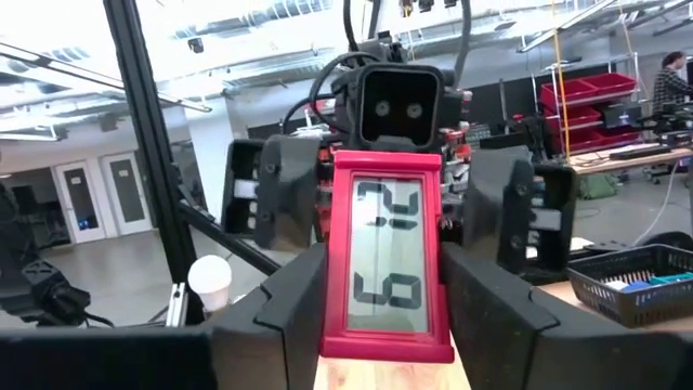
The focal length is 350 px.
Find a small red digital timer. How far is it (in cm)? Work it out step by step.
Position in the image: (386, 309)
Endpoints: (387, 359), (397, 152)
Apparent span = √((397 - 387)² + (359 - 152)²) = 207 px
Physical span ≈ 6.0 cm
Distance from the camera = focal length · physical span / apparent span = 350 · 6.0 / 207 = 10.1 cm
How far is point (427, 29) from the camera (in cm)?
450.9
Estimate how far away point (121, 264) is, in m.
4.343
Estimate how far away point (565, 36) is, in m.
4.471
